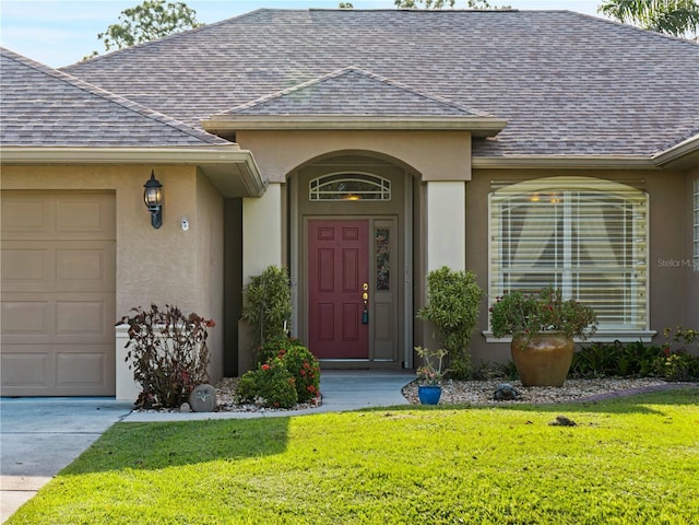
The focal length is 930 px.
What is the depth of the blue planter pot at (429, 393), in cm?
996.9
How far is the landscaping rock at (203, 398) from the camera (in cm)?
951.6
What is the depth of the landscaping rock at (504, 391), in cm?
1048.4
